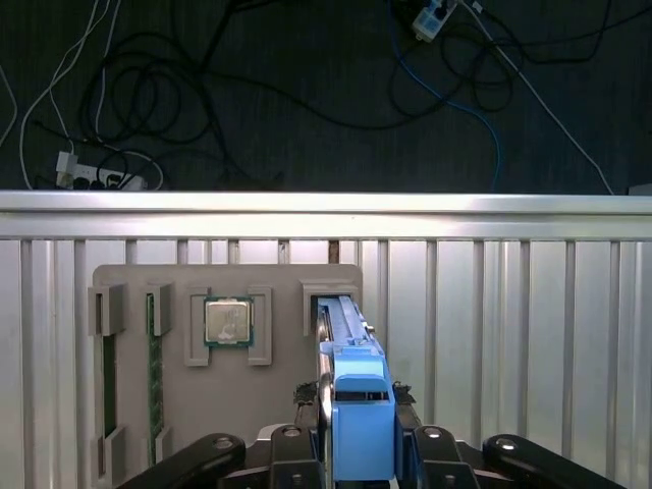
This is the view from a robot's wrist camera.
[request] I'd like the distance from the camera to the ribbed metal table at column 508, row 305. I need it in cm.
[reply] 33.2cm.
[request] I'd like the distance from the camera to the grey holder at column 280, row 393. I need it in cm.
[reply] 31.4cm.
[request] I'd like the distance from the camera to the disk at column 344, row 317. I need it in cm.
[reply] 20.2cm.
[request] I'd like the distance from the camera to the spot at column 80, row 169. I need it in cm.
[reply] 108.5cm.
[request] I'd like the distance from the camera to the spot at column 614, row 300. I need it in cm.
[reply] 33.8cm.
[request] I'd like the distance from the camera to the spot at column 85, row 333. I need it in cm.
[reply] 31.2cm.
